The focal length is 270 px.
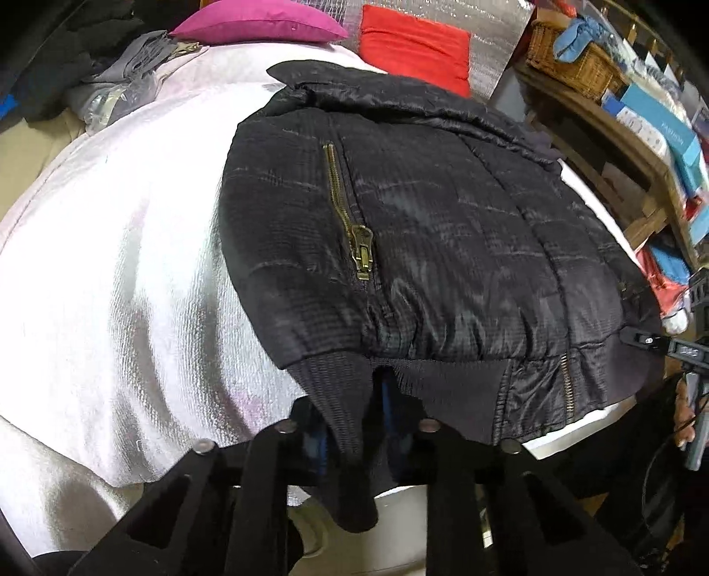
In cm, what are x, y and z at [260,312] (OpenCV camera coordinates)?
(-3.8, 0.4, 10.7)

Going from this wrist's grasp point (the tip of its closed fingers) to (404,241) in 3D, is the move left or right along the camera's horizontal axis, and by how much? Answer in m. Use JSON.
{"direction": "right", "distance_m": 0.029}

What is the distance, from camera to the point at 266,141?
18.1 centimetres

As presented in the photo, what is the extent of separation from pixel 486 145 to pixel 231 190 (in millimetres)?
328

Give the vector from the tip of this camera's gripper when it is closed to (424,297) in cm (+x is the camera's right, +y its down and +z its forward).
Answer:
(3.6, -3.8, 0.2)

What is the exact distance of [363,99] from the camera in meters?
0.251

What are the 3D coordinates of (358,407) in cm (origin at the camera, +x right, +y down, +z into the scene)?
(0.2, 3.9, 9.5)

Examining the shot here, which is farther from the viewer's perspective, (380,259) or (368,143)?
(368,143)

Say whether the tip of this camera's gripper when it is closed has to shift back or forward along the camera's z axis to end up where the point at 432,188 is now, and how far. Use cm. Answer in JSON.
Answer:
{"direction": "forward", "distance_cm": 5.1}

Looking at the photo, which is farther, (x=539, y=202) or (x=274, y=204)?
(x=539, y=202)

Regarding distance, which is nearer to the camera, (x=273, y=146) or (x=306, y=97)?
(x=273, y=146)

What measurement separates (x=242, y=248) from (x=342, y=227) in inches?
2.18

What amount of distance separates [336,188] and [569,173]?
0.741 meters

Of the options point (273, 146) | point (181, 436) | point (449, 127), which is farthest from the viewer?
point (449, 127)

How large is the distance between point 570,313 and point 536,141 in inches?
15.56

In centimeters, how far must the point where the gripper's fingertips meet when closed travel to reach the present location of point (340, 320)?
3.6

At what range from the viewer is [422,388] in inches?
4.95

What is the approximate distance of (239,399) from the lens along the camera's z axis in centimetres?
12.5

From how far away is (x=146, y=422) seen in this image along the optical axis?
10.6 centimetres

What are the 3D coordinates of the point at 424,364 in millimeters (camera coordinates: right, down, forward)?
(35, 30, 127)

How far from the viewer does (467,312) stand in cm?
13.4

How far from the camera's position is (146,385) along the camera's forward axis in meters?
0.114

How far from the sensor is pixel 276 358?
0.102m

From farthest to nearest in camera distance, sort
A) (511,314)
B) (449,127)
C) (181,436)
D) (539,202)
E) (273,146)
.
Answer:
1. (449,127)
2. (539,202)
3. (273,146)
4. (511,314)
5. (181,436)

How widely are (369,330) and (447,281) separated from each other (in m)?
0.055

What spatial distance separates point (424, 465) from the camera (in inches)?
2.67

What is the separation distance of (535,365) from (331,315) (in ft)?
0.447
